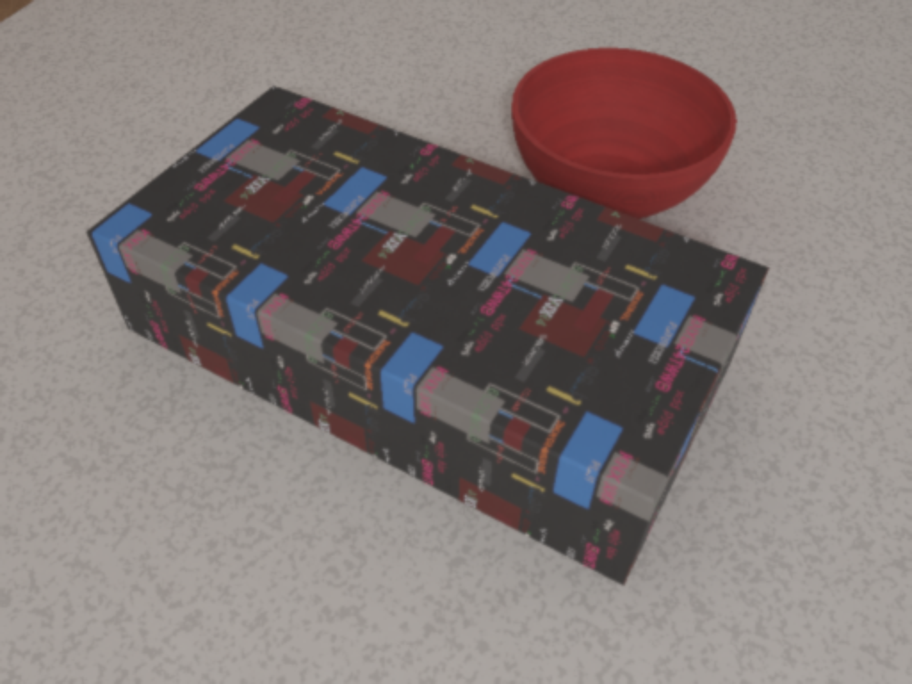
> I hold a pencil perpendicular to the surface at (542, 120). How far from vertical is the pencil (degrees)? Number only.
60
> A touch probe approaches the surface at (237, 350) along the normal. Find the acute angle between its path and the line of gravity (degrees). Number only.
90
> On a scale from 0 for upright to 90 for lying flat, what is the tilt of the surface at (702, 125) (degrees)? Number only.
21
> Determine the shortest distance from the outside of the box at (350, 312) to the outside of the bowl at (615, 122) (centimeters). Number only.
1.9
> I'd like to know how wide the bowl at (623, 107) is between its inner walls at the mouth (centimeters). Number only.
7.9
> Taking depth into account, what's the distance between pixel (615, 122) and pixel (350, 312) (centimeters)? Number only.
17.3
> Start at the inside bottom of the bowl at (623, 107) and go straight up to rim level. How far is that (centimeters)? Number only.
3.7
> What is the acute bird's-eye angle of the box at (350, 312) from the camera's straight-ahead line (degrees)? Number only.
61
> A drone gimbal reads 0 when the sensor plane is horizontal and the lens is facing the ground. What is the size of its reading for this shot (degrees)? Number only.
40
